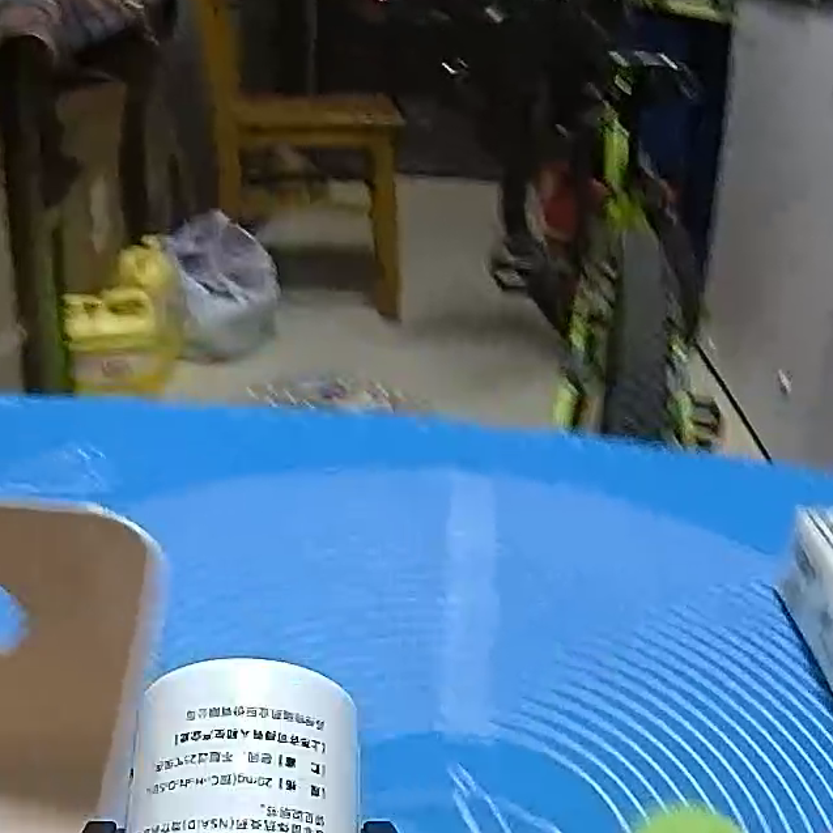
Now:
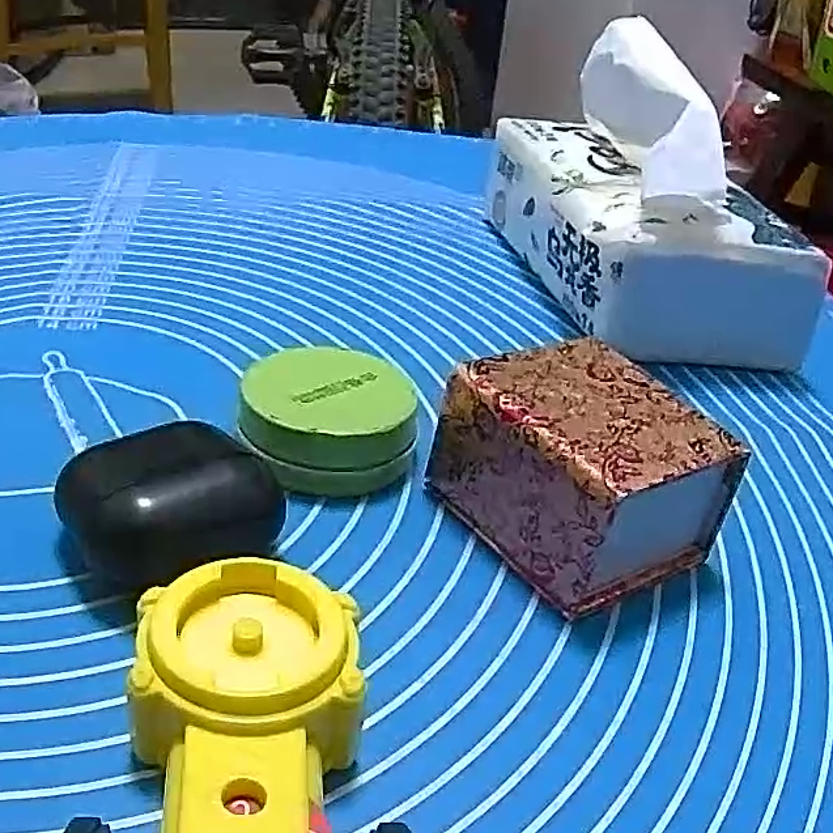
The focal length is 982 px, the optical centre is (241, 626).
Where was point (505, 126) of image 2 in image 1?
[805, 523]
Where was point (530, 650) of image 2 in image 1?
out of view
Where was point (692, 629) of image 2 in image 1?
out of view
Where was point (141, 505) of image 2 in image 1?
out of view
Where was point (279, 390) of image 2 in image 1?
out of view
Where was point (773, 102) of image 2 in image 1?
out of view
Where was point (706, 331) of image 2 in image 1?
out of view
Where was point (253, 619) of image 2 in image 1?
out of view
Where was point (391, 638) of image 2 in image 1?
out of view
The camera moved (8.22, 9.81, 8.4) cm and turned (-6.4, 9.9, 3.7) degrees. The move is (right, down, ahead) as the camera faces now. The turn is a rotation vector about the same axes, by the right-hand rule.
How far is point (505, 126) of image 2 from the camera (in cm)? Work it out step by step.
In image 1: (805, 523)
Lens distortion: too large to triangulate
Depth by eye ≈ 36.6 cm
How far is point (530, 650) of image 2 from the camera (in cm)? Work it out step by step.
In image 1: out of view, so can't triangulate
Depth by eye ≈ 21.4 cm
